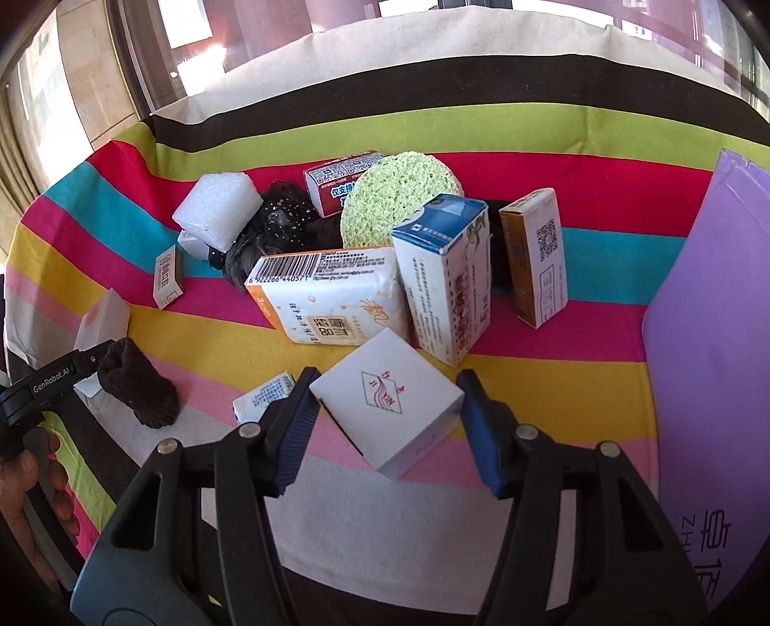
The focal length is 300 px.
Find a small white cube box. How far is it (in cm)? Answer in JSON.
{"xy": [394, 405], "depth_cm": 10.0}
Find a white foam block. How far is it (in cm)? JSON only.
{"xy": [215, 212], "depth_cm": 15.0}
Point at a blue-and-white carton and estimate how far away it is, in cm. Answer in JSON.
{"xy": [442, 244], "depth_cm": 8.7}
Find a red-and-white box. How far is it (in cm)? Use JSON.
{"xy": [330, 181], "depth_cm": 16.7}
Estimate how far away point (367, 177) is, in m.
0.158
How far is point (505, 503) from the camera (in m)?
0.091
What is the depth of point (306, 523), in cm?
9.7
